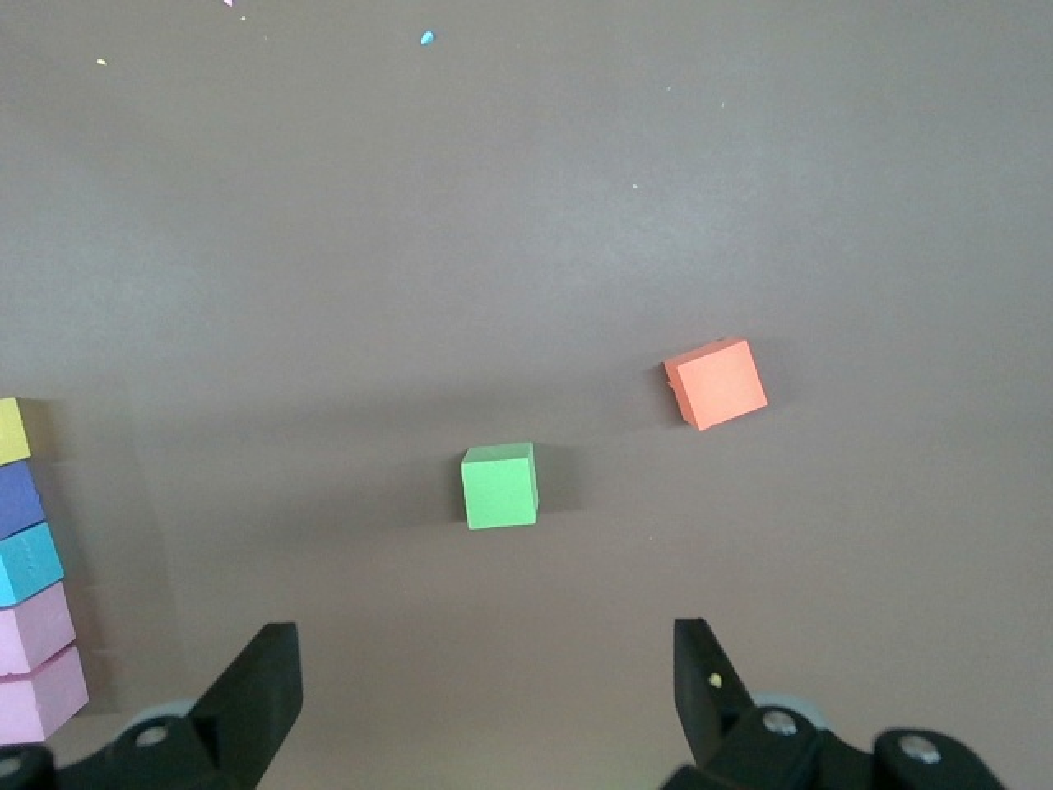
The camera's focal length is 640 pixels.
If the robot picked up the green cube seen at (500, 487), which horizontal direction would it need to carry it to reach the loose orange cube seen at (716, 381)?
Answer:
right
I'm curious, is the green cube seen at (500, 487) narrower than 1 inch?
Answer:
No.
